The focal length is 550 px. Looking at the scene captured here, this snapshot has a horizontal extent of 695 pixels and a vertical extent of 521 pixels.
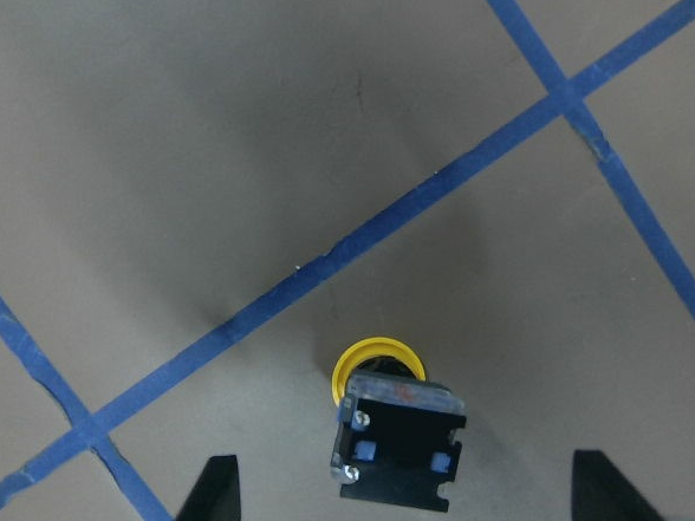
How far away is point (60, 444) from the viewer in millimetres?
226

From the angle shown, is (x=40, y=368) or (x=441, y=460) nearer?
(x=441, y=460)

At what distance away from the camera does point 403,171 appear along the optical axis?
22.4 cm

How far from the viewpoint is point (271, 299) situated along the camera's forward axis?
22.5 cm

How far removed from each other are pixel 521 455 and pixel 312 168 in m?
0.152

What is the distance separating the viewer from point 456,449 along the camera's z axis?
148 mm

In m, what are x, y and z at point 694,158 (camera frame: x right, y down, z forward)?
(0.148, -0.044, 0.230)

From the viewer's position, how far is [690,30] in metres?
0.226

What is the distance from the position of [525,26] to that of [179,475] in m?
0.235

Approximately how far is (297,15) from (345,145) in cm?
5.5

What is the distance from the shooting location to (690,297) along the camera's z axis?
23.4cm

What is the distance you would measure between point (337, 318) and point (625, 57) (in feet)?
0.533

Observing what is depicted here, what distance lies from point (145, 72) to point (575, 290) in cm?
19.7

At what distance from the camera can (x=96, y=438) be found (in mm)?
226

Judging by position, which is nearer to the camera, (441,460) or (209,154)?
(441,460)

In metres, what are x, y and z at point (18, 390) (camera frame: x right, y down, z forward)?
(-0.133, 0.053, 0.223)

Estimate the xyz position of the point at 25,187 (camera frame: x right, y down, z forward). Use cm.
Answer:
(-12.7, -2.9, 21.8)

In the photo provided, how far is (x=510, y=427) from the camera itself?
0.234m

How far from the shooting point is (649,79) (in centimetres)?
22.7

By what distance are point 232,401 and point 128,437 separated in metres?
0.045
